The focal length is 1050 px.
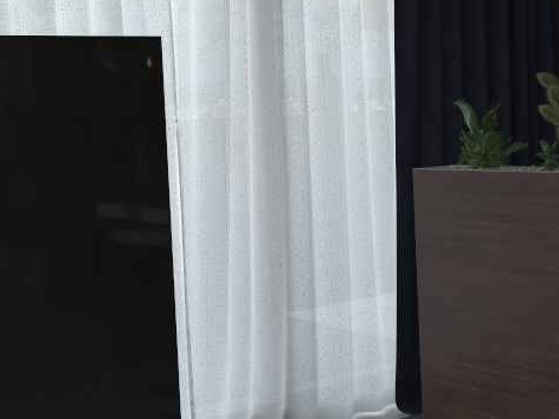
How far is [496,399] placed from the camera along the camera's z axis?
286 cm

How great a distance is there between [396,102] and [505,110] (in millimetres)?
550

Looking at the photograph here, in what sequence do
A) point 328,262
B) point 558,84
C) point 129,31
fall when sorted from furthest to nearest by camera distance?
point 328,262, point 129,31, point 558,84

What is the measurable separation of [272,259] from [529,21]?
5.14 feet

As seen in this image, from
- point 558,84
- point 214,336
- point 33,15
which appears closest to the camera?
point 558,84

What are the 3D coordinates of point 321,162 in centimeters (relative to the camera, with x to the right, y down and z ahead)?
(15, -17, 379)

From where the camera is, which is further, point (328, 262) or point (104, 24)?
point (328, 262)

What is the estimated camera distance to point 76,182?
1.77m

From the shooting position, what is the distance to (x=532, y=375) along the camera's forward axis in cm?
275

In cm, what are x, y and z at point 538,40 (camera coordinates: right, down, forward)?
(109, -71, 438)

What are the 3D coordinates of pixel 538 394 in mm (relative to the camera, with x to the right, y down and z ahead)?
(670, 478, 2742)

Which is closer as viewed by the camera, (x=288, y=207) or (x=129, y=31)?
(x=129, y=31)

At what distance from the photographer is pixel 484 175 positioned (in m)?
2.82

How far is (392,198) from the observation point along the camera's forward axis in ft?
12.9

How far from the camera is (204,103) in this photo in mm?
3487

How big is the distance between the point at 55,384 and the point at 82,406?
67mm

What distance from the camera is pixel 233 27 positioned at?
354 cm

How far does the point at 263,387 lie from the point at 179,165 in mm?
855

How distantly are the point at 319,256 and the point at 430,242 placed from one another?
868mm

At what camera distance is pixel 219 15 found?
3431mm

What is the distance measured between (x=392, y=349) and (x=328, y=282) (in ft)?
1.35

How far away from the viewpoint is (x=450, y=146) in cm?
408

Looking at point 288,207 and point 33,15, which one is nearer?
point 33,15
